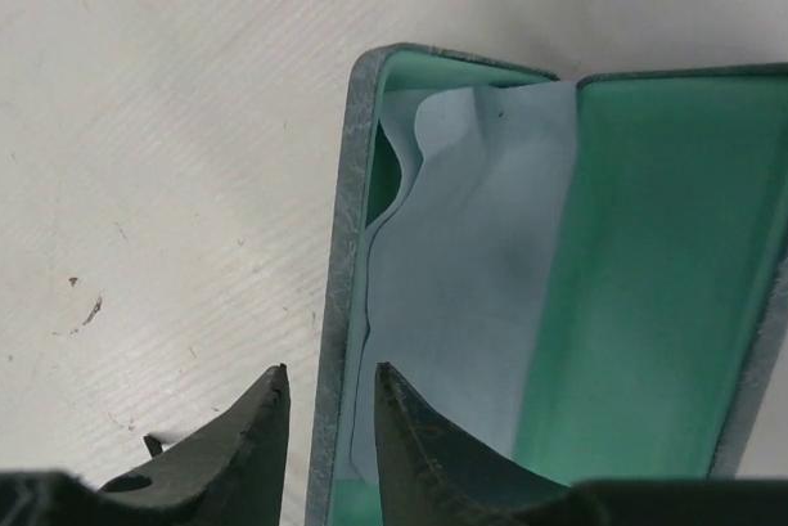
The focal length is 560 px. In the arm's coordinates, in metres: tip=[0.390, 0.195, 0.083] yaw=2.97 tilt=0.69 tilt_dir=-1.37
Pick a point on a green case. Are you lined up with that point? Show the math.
Green case: pixel (714, 153)
Where the gripper would land if it went straight down: (338, 359)
Error right in the image ≈ 0.092 m
Error up in the image ≈ 0.056 m
Image right, in the arm's axes = (cos(yaw), sin(yaw)) = (cos(2.97), sin(2.97)) = (-0.985, 0.171)
Image up, in the arm's axes = (-sin(yaw), cos(yaw)) = (-0.171, -0.985)
Move = error right · image right + error up · image up = 0.092 · (-0.985, 0.171) + 0.056 · (-0.171, -0.985) = (-0.100, -0.039) m
Target = tip + move = (0.390, 0.195) + (-0.100, -0.039) = (0.290, 0.156) m
Distance to move = √((-0.100)² + (-0.039)²) = 0.107 m
Lined up (within 0.02 m)? 0.107 ≥ 0.02, so no
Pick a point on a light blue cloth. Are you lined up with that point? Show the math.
Light blue cloth: pixel (460, 256)
Where the gripper would land if it went straight down: (338, 359)
Error right in the image ≈ 0.032 m
Error up in the image ≈ 0.028 m
Image right, in the arm's axes = (cos(yaw), sin(yaw)) = (cos(2.97), sin(2.97)) = (-0.985, 0.171)
Image up, in the arm's axes = (-sin(yaw), cos(yaw)) = (-0.171, -0.985)
Move = error right · image right + error up · image up = 0.032 · (-0.985, 0.171) + 0.028 · (-0.171, -0.985) = (-0.036, -0.022) m
Target = tip + move = (0.390, 0.195) + (-0.036, -0.022) = (0.354, 0.173) m
Distance to move = √((-0.036)² + (-0.022)²) = 0.042 m
Lined up (within 0.02 m)? 0.042 ≥ 0.02, so no
